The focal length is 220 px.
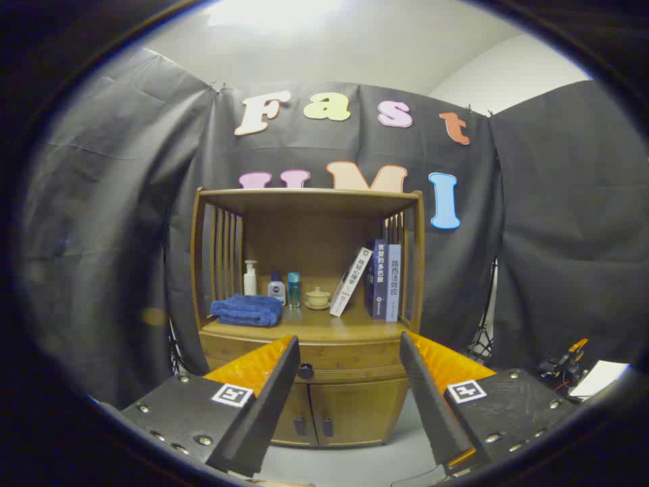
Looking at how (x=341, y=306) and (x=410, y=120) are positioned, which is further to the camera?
(x=410, y=120)

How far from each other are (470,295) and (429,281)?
0.297m

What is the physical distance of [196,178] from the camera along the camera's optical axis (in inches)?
34.38

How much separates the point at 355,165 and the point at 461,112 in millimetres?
931

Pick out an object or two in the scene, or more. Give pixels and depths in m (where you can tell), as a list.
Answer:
- small cup [317,297]: 0.709 m
- white pump bottle [249,278]: 0.740 m
- white sheet [595,377]
- dark round knob [305,370]: 0.418 m
- folded blue towel [246,310]: 0.531 m
- wooden cabinet [312,325]: 0.573 m

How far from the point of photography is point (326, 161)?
0.916m

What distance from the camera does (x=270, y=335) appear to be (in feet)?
1.603

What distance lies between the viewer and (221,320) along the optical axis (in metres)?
0.526

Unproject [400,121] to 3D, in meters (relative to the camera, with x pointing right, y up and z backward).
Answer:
(0.373, 0.747, -0.950)

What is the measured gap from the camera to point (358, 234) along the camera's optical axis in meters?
0.840

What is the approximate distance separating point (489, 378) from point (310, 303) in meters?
0.688

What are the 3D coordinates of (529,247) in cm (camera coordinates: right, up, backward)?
(97.3, -1.0, -72.6)

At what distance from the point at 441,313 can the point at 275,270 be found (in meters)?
0.775

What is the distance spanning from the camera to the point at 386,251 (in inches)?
24.06

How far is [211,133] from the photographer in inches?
34.91

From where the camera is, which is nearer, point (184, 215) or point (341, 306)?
point (341, 306)

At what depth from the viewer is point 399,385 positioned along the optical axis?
0.445 meters

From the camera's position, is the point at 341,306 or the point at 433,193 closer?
the point at 341,306
